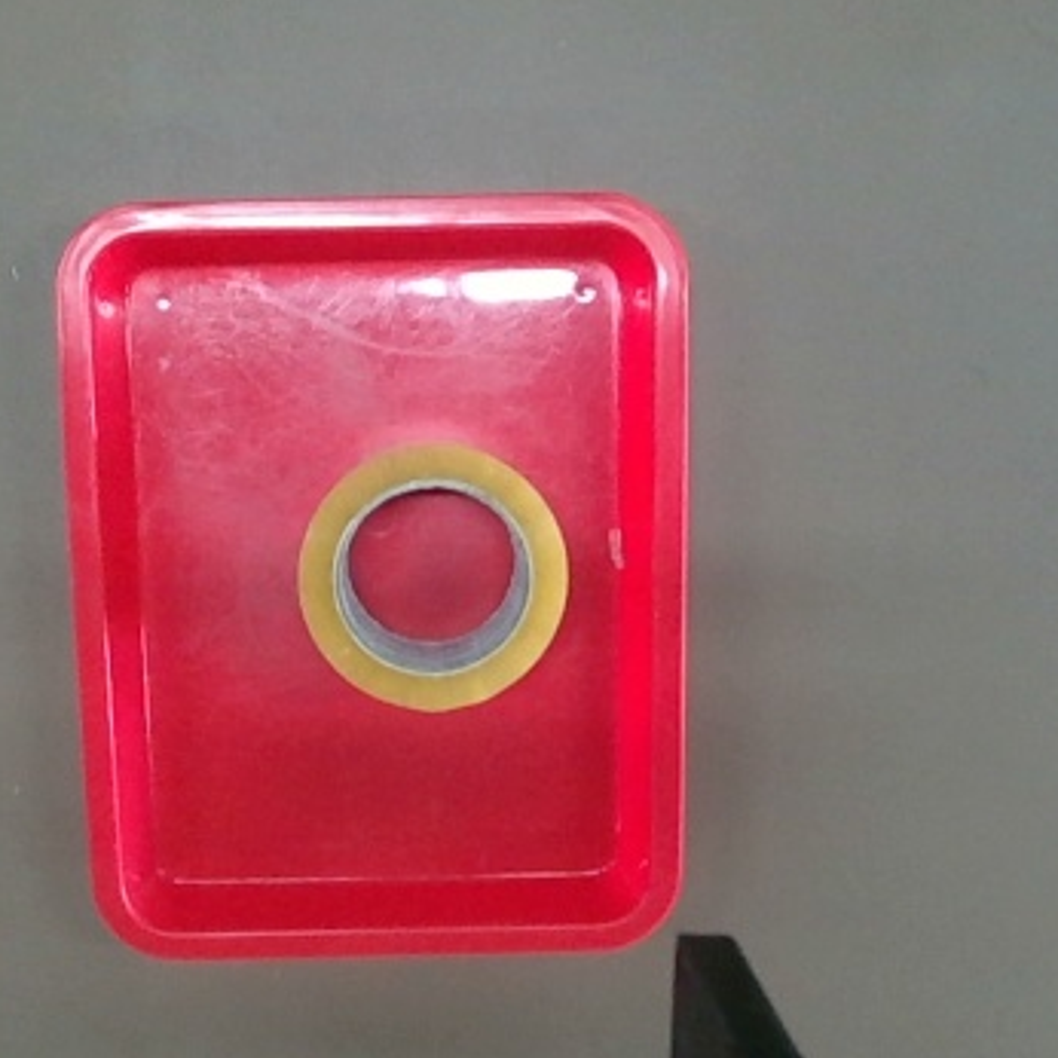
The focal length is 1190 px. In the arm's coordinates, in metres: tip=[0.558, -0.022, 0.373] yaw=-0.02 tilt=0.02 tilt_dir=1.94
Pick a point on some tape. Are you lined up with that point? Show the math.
Tape: pixel (432, 576)
Going straight down, the gripper lands at: (388, 577)
Offset right in the image ~ 0.021 m
Offset up in the image ~ -0.001 m
Image right, in the arm's axes = (cos(yaw), sin(yaw)) = (cos(-0.02), sin(-0.02)) = (1.000, -0.020)
Image up, in the arm's axes = (-sin(yaw), cos(yaw)) = (0.020, 1.000)
Move = offset right * image right + offset up * image up = 0.021 * (1.000, -0.020) + (-0.001) * (0.020, 1.000) = (0.021, -0.001) m
Target = tip + move = (0.558, -0.022) + (0.021, -0.001) = (0.579, -0.023) m
Length of the move = sqrt(0.021**2 + (-0.001)**2) = 0.021 m
Lined up (within 0.02 m)? 0.021 >= 0.02, so no
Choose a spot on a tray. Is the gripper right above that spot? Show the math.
Tray: pixel (194, 707)
Going straight down, the gripper lands at: (388, 577)
Offset right in the image ~ -0.091 m
Offset up in the image ~ -0.061 m
Image right, in the arm's axes = (cos(yaw), sin(yaw)) = (cos(-0.02), sin(-0.02)) = (1.000, -0.020)
Image up, in the arm's axes = (-sin(yaw), cos(yaw)) = (0.020, 1.000)
Move = offset right * image right + offset up * image up = -0.091 * (1.000, -0.020) + (-0.061) * (0.020, 1.000) = (-0.092, -0.059) m
Target = tip + move = (0.558, -0.022) + (-0.092, -0.059) = (0.466, -0.081) m
Length of the move = sqrt((-0.092)**2 + (-0.059)**2) = 0.109 m
Lined up (within 0.02 m)? 0.109 >= 0.02, so no
